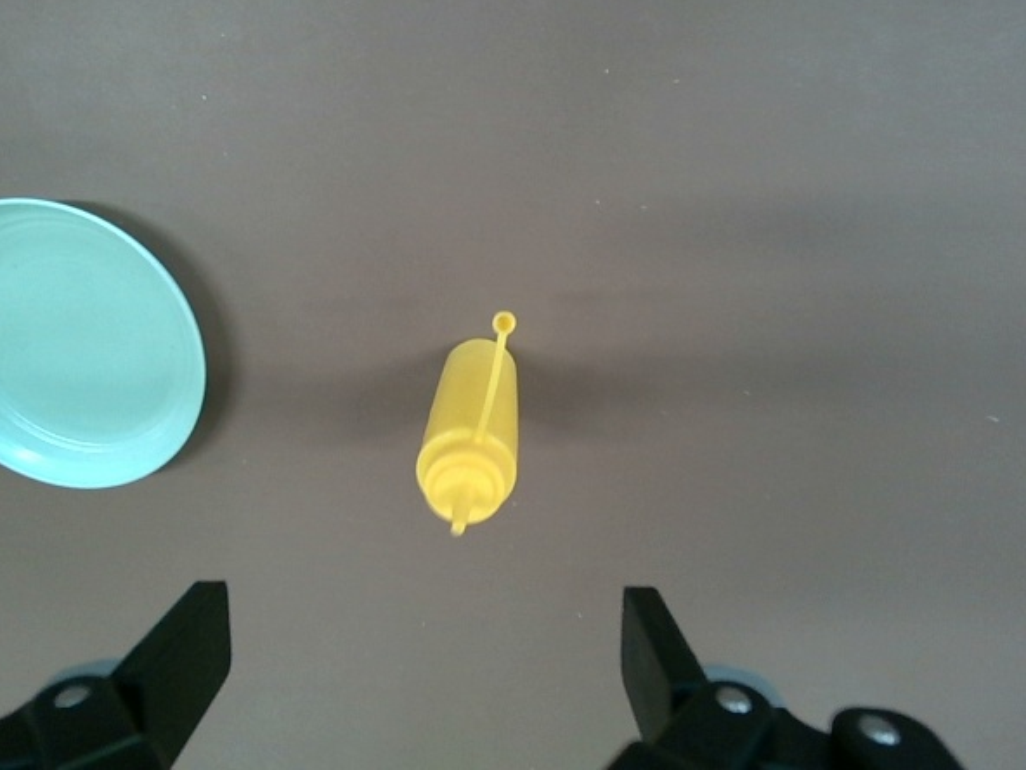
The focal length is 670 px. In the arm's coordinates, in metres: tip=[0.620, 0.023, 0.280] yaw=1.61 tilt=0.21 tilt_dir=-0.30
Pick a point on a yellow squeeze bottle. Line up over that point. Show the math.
Yellow squeeze bottle: at (468, 448)
Where the gripper would land: (485, 312)
Error right in the picture: about -0.001 m
Error up in the picture: about -0.028 m
Picture right, in the arm's axes = (cos(yaw), sin(yaw)) = (cos(1.61), sin(1.61)) = (-0.039, 0.999)
Picture up, in the arm's axes = (-sin(yaw), cos(yaw)) = (-0.999, -0.039)
Move = error right * picture right + error up * picture up = -0.001 * (-0.039, 0.999) + (-0.028) * (-0.999, -0.039) = (0.028, 0.000) m
Goal = tip + move = (0.620, 0.023) + (0.028, 0.000) = (0.648, 0.023) m
Length of the move = sqrt(0.028^2 + 0.000^2) = 0.028 m
Already lined up (within 0.02 m)? 0.028 >= 0.02, so no
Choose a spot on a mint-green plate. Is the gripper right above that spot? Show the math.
Mint-green plate: at (61, 358)
Where the gripper would land: (485, 312)
Error right in the picture: about -0.290 m
Error up in the picture: about -0.032 m
Picture right, in the arm's axes = (cos(yaw), sin(yaw)) = (cos(1.61), sin(1.61)) = (-0.039, 0.999)
Picture up, in the arm's axes = (-sin(yaw), cos(yaw)) = (-0.999, -0.039)
Move = error right * picture right + error up * picture up = -0.290 * (-0.039, 0.999) + (-0.032) * (-0.999, -0.039) = (0.043, -0.288) m
Goal = tip + move = (0.620, 0.023) + (0.043, -0.288) = (0.663, -0.265) m
Length of the move = sqrt(0.043^2 + (-0.288)^2) = 0.291 m
Lined up (within 0.02 m)? 0.291 >= 0.02, so no
